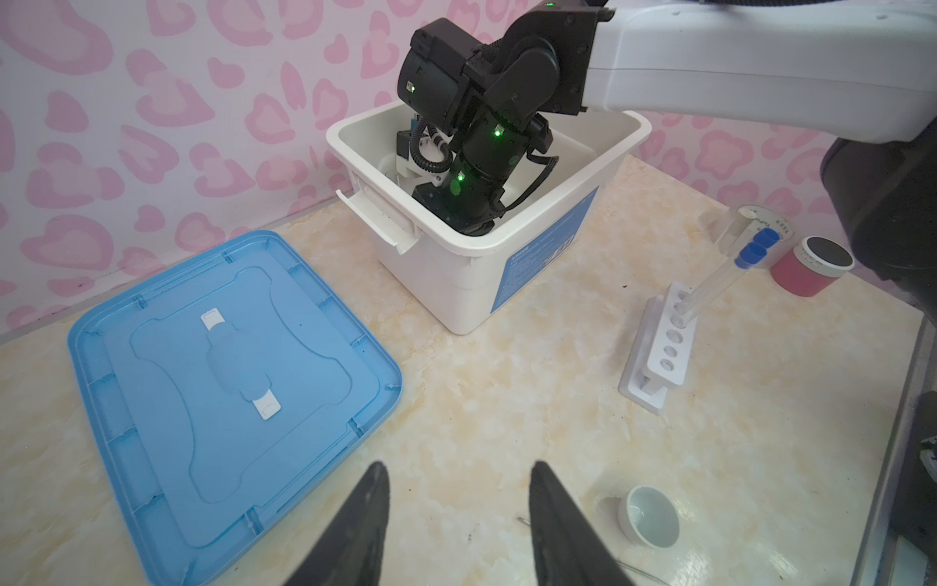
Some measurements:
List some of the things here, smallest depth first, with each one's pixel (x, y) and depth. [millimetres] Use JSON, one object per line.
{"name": "blue plastic lid", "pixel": [753, 253], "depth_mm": 281}
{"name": "blue plastic lid", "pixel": [767, 238], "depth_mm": 290}
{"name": "small white cup", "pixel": [646, 516], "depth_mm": 297}
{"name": "plastic test tube", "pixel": [728, 272], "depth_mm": 306}
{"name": "white test tube rack", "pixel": [658, 362], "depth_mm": 343}
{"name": "blue plastic lid", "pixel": [218, 390], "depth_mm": 348}
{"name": "pink jar", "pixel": [814, 262], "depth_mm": 446}

